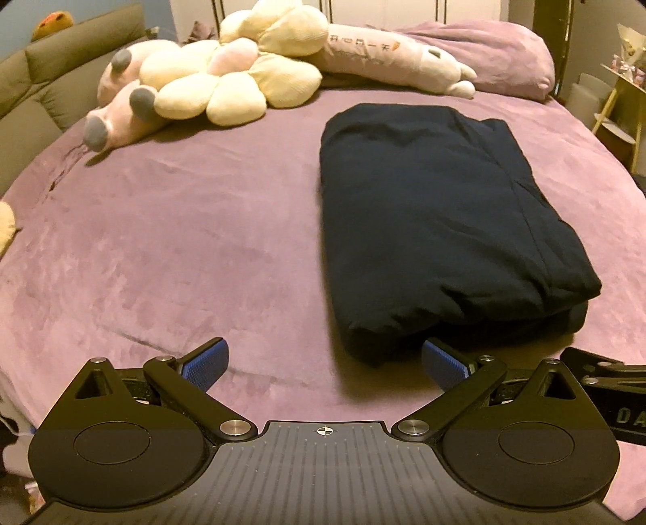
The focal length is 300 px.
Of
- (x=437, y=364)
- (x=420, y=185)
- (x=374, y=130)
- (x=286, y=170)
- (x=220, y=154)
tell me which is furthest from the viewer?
(x=220, y=154)

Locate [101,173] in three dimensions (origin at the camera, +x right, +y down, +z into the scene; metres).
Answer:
(-0.579, -0.243, 0.592)

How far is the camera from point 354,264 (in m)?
0.247

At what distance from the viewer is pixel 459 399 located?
7.1cm

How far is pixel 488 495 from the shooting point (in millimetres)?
37

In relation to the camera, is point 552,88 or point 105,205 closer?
point 105,205

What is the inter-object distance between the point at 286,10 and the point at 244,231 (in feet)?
2.167

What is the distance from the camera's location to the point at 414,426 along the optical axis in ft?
0.202

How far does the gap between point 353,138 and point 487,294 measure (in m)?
0.254

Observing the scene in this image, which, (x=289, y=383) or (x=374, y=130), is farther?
(x=374, y=130)

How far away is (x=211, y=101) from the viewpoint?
1.990 ft

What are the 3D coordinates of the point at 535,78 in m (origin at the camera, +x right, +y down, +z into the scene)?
(0.645, -0.581, 0.620)

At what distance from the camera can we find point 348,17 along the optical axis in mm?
1569

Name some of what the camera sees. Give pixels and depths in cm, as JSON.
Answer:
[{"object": "dark navy garment", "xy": [439, 225], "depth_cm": 23.2}, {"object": "purple bed cover", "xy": [181, 242], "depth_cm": 40.3}]

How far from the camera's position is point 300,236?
0.386m

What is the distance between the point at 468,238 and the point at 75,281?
1.835 feet

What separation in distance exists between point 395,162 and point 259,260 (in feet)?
0.651

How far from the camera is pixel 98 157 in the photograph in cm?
66.7
